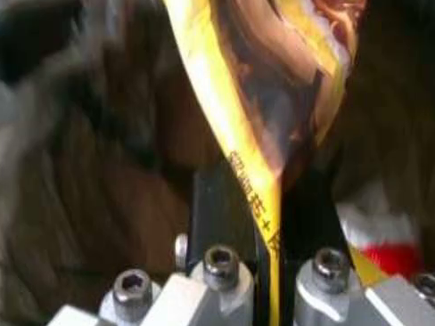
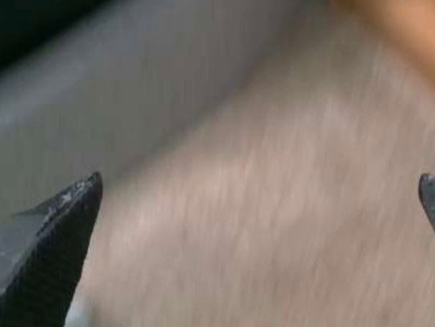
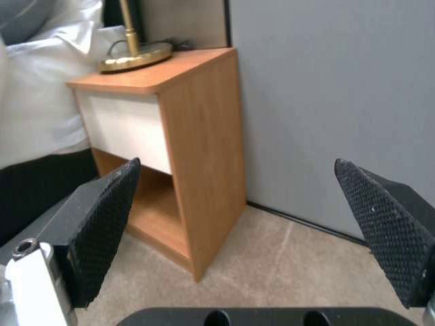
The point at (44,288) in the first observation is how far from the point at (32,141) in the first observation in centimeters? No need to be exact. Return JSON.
{"result_cm": 7}

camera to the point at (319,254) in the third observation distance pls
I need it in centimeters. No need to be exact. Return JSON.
{"result_cm": 66}

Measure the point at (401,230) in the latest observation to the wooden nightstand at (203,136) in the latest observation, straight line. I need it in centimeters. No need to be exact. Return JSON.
{"result_cm": 51}

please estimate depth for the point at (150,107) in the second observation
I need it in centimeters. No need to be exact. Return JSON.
{"result_cm": 50}

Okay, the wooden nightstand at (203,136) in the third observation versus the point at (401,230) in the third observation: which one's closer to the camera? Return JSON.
{"result": "point at (401,230) in the third observation"}

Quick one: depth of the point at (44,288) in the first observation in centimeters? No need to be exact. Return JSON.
{"result_cm": 25}

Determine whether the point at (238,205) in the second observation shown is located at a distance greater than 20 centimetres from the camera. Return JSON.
{"result": true}

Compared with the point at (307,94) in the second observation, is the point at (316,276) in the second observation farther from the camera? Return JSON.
{"result": false}

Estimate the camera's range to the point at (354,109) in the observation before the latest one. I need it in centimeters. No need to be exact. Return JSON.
{"result_cm": 58}

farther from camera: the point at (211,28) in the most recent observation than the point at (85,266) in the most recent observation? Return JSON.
{"result": true}

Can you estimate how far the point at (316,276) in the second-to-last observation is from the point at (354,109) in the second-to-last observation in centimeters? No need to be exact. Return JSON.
{"result_cm": 23}

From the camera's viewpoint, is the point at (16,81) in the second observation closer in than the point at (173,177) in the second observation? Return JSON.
{"result": true}

